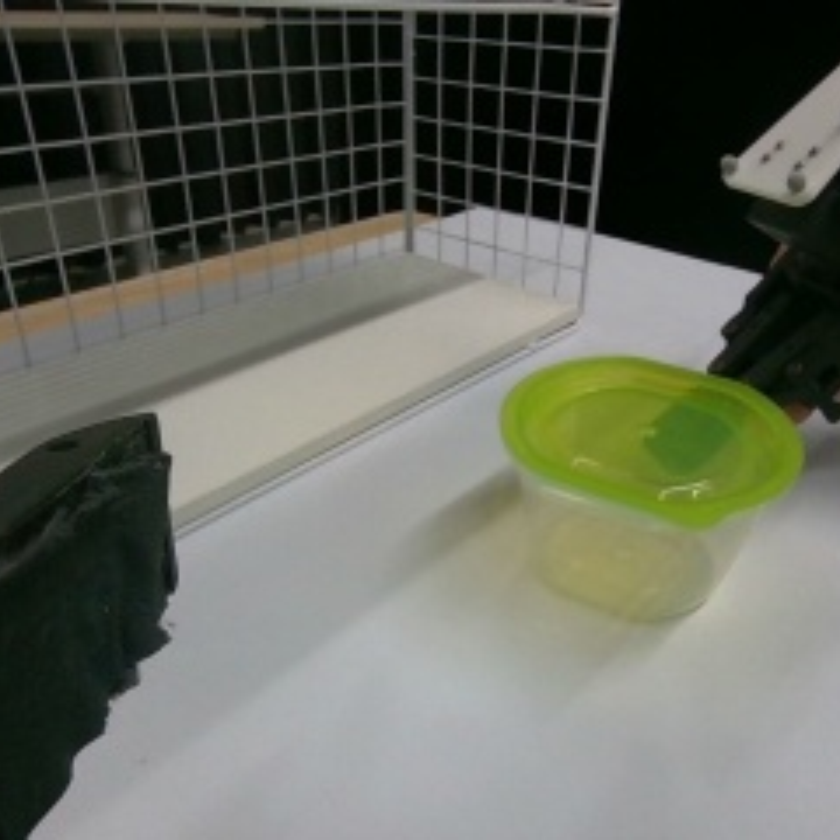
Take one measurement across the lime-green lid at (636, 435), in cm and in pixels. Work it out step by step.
Actual span ≈ 10.0 cm
Edges: (504, 402), (796, 475)
Span in the image = √((796 - 504)² + (475 - 402)²) = 301 px
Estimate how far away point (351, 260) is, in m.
0.566
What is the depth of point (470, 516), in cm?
32.1
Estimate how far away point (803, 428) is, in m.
0.401
